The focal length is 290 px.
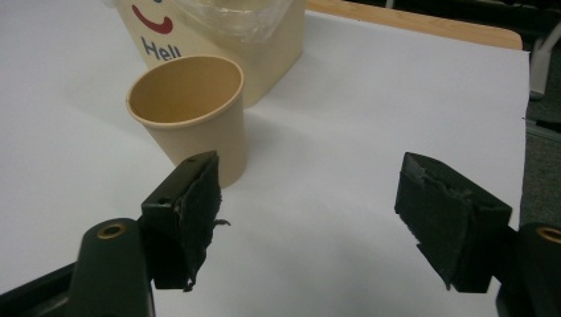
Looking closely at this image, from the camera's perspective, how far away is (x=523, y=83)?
29.2cm

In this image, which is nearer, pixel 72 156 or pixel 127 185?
pixel 127 185

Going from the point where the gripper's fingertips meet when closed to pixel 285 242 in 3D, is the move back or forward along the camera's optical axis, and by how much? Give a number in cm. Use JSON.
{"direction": "forward", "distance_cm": 8.5}

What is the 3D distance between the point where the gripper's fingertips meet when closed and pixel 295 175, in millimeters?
122

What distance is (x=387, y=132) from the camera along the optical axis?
0.259m

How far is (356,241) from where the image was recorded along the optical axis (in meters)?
0.195

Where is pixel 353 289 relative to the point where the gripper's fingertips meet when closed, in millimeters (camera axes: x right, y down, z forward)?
(36, 74, 63)

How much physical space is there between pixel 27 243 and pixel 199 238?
20.7 cm

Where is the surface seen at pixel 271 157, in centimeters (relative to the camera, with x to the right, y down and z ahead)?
(-0.7, 0.0, 24.7)

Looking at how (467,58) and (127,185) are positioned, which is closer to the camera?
(127,185)

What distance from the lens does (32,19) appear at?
45.4 centimetres

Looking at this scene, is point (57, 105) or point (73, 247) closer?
point (73, 247)

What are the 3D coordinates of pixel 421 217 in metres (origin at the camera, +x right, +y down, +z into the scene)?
(0.042, 0.017, 0.085)

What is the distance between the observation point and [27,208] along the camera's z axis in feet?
0.737

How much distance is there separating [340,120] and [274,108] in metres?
0.066

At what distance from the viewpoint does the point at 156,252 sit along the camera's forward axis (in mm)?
70

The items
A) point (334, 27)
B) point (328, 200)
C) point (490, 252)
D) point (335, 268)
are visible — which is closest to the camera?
point (490, 252)

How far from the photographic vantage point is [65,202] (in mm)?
227

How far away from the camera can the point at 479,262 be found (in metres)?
0.069

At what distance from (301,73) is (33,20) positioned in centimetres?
44.5

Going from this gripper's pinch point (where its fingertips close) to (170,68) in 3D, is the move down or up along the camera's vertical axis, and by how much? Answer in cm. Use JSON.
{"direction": "up", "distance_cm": 7.1}

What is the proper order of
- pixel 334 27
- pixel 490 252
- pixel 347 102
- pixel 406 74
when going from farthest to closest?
pixel 334 27, pixel 406 74, pixel 347 102, pixel 490 252

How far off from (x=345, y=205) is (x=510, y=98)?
0.690 ft

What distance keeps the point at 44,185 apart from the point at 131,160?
2.80 inches

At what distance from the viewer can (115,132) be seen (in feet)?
0.906

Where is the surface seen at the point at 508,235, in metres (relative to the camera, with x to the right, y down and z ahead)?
(0.053, 0.018, 0.066)

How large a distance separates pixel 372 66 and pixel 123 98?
0.911ft
